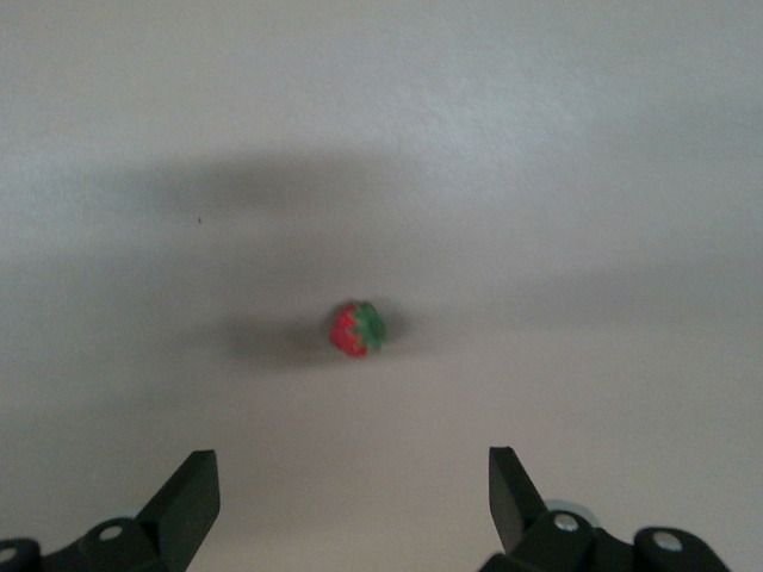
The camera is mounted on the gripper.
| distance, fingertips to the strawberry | 11 centimeters |
